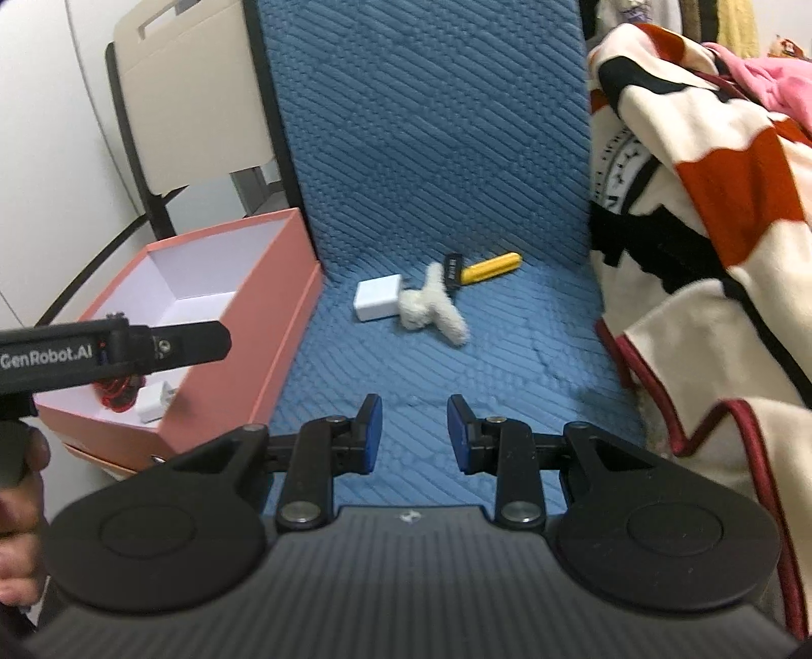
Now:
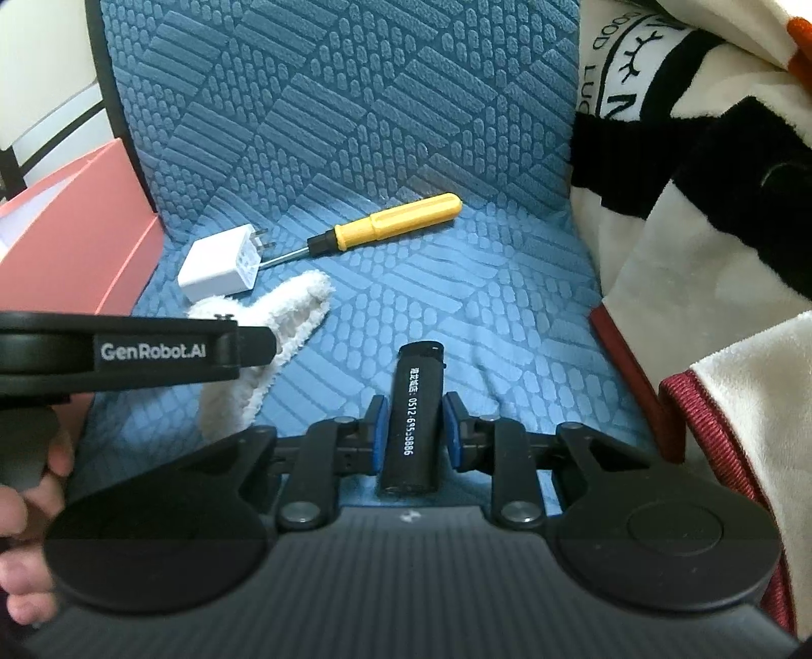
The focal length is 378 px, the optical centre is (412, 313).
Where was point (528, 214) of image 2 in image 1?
[563, 268]
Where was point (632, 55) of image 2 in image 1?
[621, 167]
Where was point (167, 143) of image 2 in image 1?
[334, 215]
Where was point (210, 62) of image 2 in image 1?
[369, 168]
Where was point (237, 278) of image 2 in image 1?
[395, 306]
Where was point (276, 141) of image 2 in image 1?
[411, 221]
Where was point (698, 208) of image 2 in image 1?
[636, 263]
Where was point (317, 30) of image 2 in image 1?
[439, 157]
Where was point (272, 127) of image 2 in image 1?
[409, 213]
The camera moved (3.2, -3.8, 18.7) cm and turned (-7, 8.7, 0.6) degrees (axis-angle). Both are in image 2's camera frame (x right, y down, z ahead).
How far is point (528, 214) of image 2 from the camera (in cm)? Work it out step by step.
Same point in image 1: (563, 268)
Lens distortion: too large to triangulate
Depth: about 28.2 cm
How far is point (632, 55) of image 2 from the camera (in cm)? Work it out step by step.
Same point in image 1: (621, 167)
Lens distortion: too large to triangulate
Depth: about 17.3 cm
